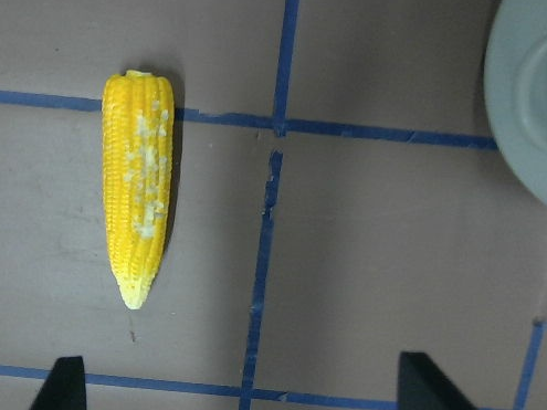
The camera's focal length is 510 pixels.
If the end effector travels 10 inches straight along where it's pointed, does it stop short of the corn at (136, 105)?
No.
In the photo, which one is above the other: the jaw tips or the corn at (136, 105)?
The corn at (136, 105).
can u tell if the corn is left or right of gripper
Left.
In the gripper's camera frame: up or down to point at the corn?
Up.
